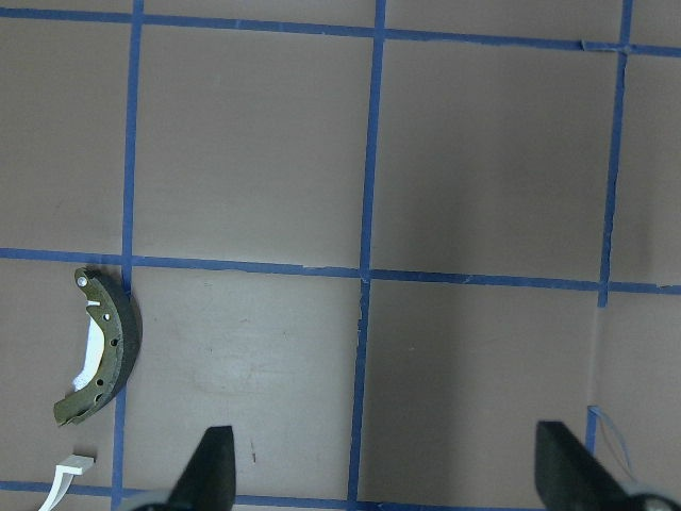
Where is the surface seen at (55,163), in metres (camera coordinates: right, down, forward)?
(-0.288, -0.091, 0.488)

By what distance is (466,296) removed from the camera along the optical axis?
49.8cm

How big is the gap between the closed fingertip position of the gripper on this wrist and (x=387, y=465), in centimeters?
38.0

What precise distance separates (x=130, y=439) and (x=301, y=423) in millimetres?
176

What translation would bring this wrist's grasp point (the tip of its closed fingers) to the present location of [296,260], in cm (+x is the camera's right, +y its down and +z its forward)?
(-6.1, -5.3, 33.4)

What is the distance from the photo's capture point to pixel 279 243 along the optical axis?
0.494 metres

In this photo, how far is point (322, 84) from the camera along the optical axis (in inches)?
19.18

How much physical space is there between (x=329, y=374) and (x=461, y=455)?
159 millimetres

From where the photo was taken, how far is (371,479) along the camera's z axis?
50.5 cm

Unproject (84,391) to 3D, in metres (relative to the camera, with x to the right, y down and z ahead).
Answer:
(-0.252, 0.132, 0.475)

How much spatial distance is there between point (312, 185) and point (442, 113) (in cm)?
14.8

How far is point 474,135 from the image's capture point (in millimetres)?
491

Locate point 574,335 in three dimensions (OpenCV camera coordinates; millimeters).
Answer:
(233, 83, 501)

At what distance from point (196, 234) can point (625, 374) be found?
18.06 inches

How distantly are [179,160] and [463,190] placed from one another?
285 mm

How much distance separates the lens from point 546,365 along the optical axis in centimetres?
50.2

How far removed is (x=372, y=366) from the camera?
1.641 feet

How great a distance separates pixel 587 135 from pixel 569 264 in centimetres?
13.0

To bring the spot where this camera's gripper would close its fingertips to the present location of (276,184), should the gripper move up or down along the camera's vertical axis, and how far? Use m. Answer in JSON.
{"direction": "up", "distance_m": 0.128}

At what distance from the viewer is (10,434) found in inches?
19.66

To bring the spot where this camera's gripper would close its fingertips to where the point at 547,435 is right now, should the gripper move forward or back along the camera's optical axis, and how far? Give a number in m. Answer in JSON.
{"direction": "back", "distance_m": 0.023}

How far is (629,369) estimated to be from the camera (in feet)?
1.650
